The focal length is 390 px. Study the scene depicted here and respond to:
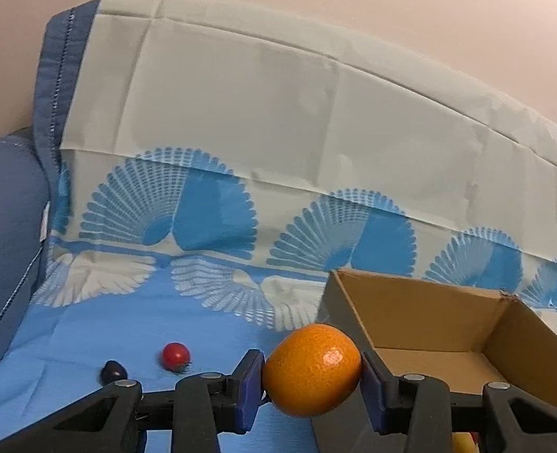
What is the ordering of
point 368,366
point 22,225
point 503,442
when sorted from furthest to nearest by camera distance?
point 22,225
point 368,366
point 503,442

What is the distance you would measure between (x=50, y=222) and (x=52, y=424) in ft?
1.743

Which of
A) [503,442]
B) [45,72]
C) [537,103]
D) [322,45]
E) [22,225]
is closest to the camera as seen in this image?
[503,442]

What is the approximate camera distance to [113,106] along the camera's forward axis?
1.728 ft

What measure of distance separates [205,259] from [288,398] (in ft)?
1.634

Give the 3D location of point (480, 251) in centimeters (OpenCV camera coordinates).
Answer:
(41.2, 4.5, 72.4)

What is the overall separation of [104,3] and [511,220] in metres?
0.877

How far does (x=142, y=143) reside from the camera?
544 mm

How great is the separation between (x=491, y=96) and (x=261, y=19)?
473 mm

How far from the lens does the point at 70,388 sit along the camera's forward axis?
0.330m

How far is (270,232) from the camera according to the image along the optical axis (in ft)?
2.025

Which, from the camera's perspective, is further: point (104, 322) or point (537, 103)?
point (537, 103)

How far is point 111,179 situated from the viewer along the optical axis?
53.9 centimetres

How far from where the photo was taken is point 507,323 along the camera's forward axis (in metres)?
0.473

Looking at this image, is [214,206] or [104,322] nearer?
[104,322]

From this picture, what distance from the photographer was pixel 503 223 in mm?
728

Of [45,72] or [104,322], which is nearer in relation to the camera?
[104,322]

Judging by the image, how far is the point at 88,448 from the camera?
6.0 centimetres

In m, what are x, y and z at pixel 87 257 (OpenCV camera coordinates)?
(-0.298, 0.042, 0.556)

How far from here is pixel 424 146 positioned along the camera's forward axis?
2.161ft

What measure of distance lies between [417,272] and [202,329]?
1.414 ft

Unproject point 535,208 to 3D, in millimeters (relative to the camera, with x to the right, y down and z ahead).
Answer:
(571, -54, 742)

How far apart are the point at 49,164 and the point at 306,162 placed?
401 mm
